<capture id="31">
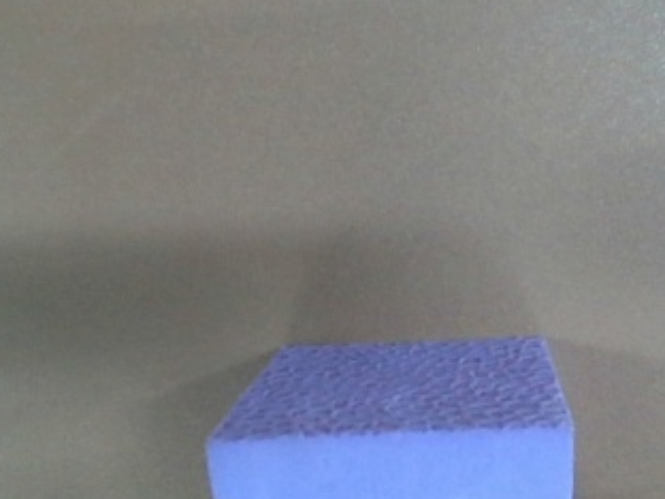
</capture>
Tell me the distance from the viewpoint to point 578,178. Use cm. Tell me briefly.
Roughly 17.9 cm from the viewpoint.

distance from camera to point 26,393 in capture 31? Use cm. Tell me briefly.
It's roughly 20.7 cm from the lens.

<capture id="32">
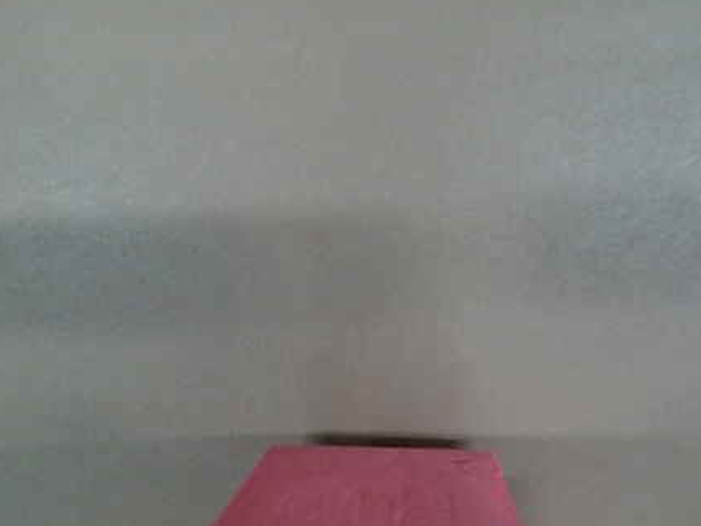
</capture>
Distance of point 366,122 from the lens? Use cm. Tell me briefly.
Depth: 17.3 cm.

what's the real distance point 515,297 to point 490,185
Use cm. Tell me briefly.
It comes to 3.1 cm.

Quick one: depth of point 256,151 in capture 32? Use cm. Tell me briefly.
Estimated at 17.7 cm.

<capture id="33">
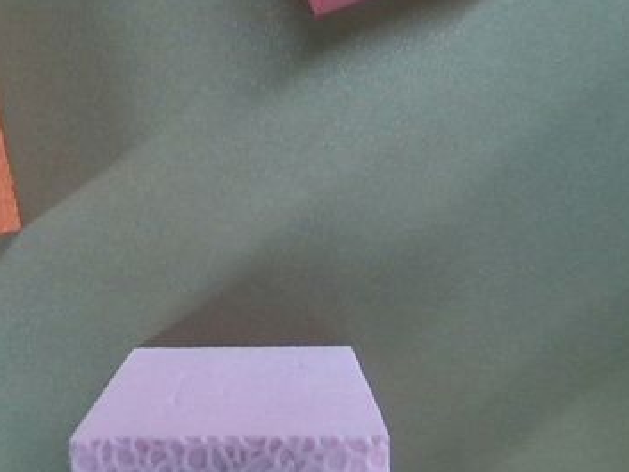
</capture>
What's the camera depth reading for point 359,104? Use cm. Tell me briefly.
Roughly 18.1 cm from the viewpoint.

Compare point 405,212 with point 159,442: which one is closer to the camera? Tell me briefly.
Point 159,442 is closer.

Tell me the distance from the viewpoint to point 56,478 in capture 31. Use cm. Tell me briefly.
20.9 cm, roughly.

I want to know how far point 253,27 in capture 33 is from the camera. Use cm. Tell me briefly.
17.8 cm.

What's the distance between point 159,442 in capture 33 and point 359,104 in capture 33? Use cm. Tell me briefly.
Approximately 10.0 cm.

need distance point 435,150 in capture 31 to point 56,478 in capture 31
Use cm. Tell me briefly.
Approximately 12.1 cm.

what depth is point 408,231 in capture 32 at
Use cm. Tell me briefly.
Somewhere near 17.3 cm.

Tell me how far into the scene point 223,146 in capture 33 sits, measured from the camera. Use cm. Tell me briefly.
It's 18.0 cm away.

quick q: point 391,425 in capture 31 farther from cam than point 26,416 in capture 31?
no

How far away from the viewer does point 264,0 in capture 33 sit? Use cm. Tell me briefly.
Estimated at 17.8 cm.

